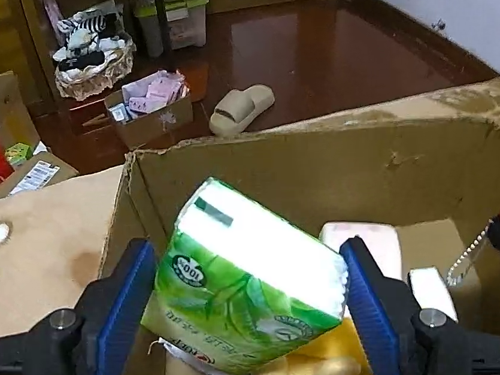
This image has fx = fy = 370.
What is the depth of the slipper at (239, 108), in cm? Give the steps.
Real size ≈ 11.3 cm
Edge pixels: (226, 94), (252, 122)
Size in pixels = √((252 - 226)² + (122 - 94)²) = 38 px
Distance = focal length × real size / size in pixels = 370 × 11.3 / 38 = 110.0 cm
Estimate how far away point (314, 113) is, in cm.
120.2
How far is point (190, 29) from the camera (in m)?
1.431
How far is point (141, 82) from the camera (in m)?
1.103
